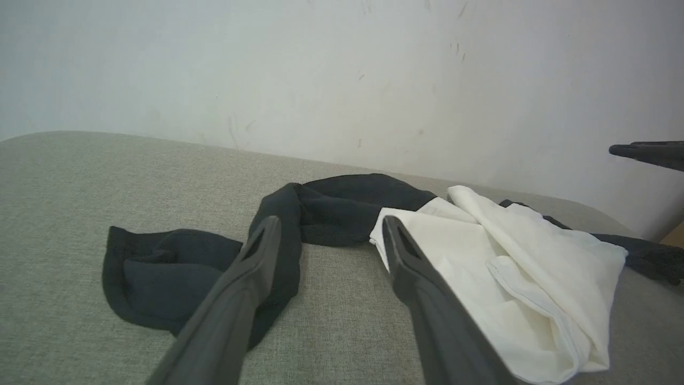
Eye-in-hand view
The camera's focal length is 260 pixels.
Camera distance of the surface at column 103, row 247? Answer in a sentence.
It's about 19.6 cm away.
Camera distance of the wall near column 267, row 70? Answer in a sentence.
It's about 47.3 cm away.
Camera distance of the surface at column 319, row 218? Answer in a sentence.
It's about 25.1 cm away.
